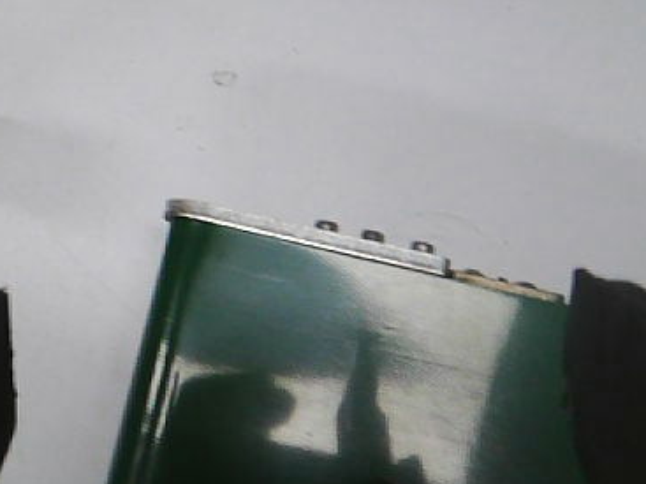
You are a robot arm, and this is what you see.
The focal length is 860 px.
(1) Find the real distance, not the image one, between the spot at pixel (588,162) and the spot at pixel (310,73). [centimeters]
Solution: My estimate is 10.9 cm.
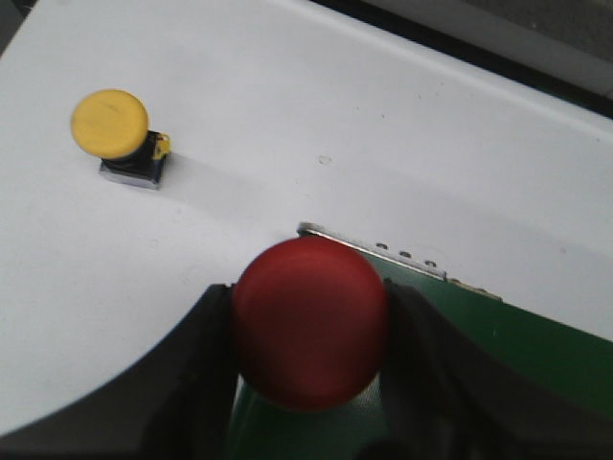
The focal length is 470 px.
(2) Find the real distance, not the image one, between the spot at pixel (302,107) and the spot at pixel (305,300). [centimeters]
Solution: My estimate is 24.5 cm.
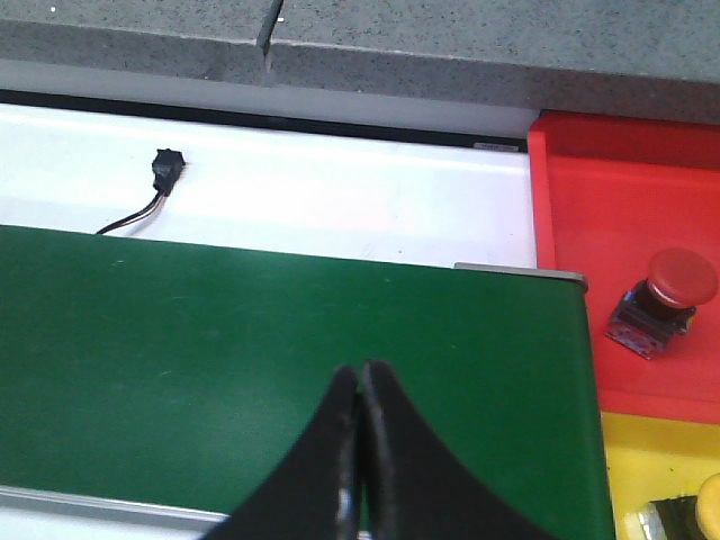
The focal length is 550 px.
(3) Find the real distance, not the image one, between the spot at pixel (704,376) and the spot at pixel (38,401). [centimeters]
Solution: My estimate is 40.2 cm.
